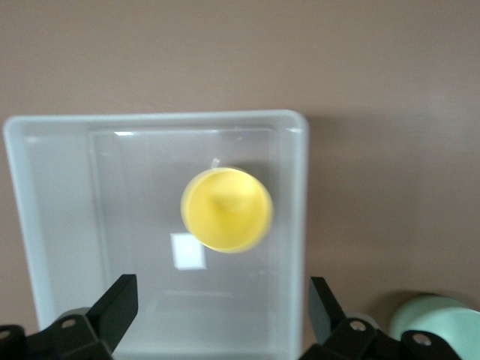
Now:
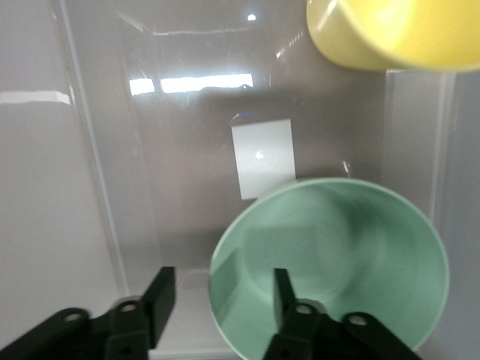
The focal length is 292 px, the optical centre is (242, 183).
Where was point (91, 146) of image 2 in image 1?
[101, 238]
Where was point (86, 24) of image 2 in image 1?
[105, 183]
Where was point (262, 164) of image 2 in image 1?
[188, 253]
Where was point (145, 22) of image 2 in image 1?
[134, 185]
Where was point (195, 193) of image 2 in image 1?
[153, 265]
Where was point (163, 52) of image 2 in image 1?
[141, 198]
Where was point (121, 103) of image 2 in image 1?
[119, 219]
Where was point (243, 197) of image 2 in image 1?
[178, 268]
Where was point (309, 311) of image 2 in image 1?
on the gripper
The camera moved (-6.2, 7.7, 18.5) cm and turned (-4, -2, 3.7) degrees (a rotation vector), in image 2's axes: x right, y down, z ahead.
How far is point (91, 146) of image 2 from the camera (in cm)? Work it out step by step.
Same point in image 1: (101, 238)
Lens distortion: small
With the camera's turn undone = (101, 238) rotated by (4, 2, -3.7) degrees = (118, 225)
Disparity in y = 225 - 146 = 79 px
Pixels from centre = 225 - 183 = 42 px
Depth = (focal length * move down - pixels from centre * move ahead) / disparity = (292 * 7.7 - 42 * 18.5) / 79 = (2248.4 - 777) / 79 = 1471.4 / 79 = 18.6 cm
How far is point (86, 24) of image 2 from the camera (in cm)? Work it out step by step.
Same point in image 1: (105, 183)
Lens distortion: small
With the camera's turn undone = (105, 183) rotated by (4, 2, -3.7) degrees = (117, 171)
Disparity in y = 171 - 24 = 147 px
Pixels from centre = 171 - 183 = -12 px
Depth = (focal length * move down - pixels from centre * move ahead) / disparity = (292 * 7.7 - (-12) * 18.5) / 147 = (2248.4 - (-222)) / 147 = 2470.4 / 147 = 16.8 cm
